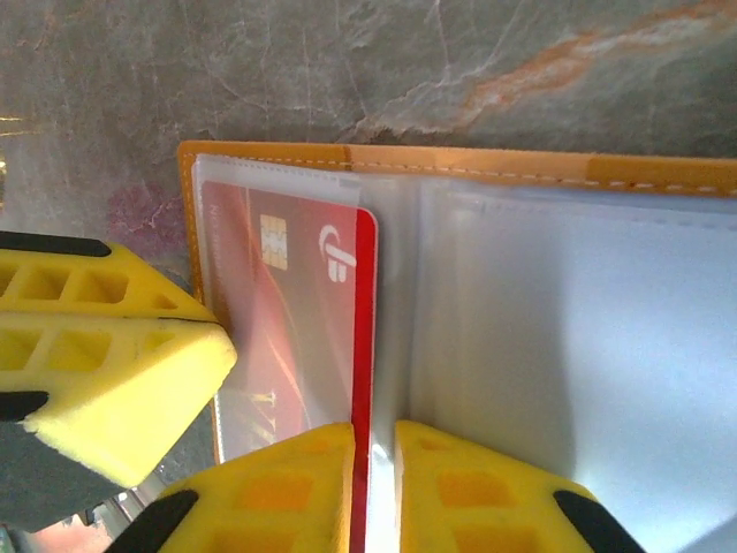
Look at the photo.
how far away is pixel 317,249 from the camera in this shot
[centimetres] Depth: 9.2cm.
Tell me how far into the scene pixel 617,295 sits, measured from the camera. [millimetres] Around 61mm.
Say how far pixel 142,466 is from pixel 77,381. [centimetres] I get 2.7cm.
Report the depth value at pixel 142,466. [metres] It's about 0.101m away.
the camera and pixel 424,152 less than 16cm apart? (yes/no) yes
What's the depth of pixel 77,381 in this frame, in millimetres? The camera is 87mm from pixel 77,381.
